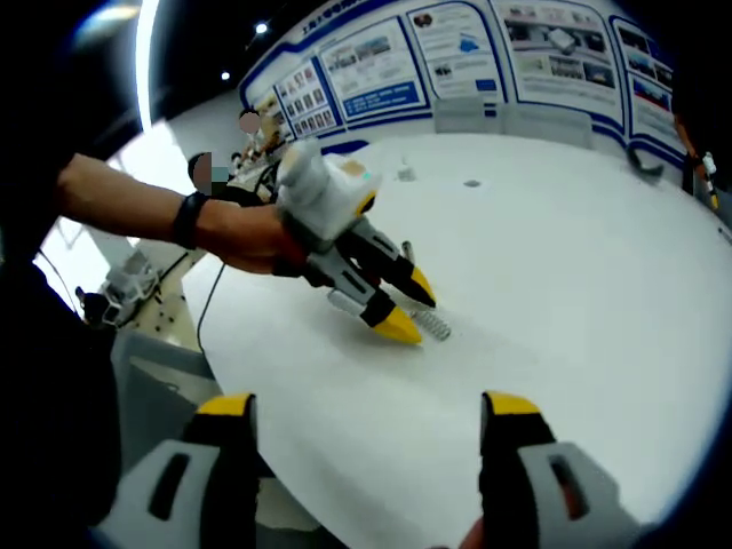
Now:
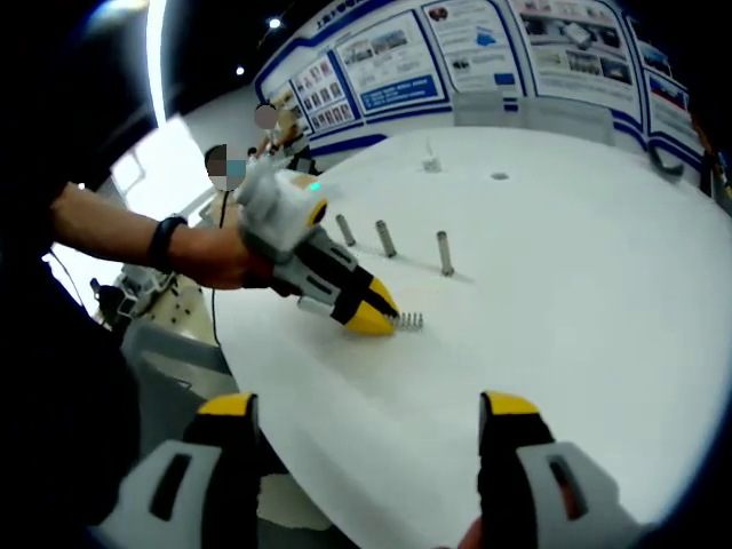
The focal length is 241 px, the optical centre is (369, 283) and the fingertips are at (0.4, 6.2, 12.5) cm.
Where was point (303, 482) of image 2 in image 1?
[291, 485]
